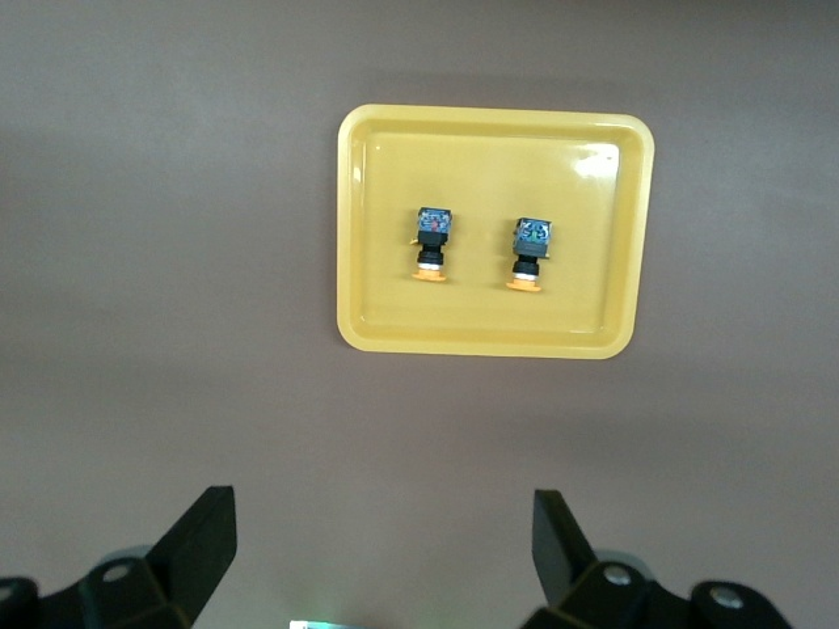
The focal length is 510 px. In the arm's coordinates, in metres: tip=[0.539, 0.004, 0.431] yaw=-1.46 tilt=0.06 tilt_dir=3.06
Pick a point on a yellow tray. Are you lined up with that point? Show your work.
Yellow tray: at (382, 236)
Going straight down, the gripper lands at: (413, 304)
Error right in the picture ~ -0.035 m
Error up in the picture ~ 0.078 m
Picture right, in the arm's axes = (cos(yaw), sin(yaw)) = (cos(-1.46), sin(-1.46)) = (0.111, -0.994)
Picture up, in the arm's axes = (-sin(yaw), cos(yaw)) = (0.994, 0.111)
Move = error right * picture right + error up * picture up = -0.035 * (0.111, -0.994) + 0.078 * (0.994, 0.111) = (0.074, 0.043) m
Goal = tip + move = (0.539, 0.004) + (0.074, 0.043) = (0.613, 0.047) m
Distance to move = sqrt(0.074**2 + 0.043**2) = 0.086 m
Lined up (within 0.02 m)? 0.086 >= 0.02, so no
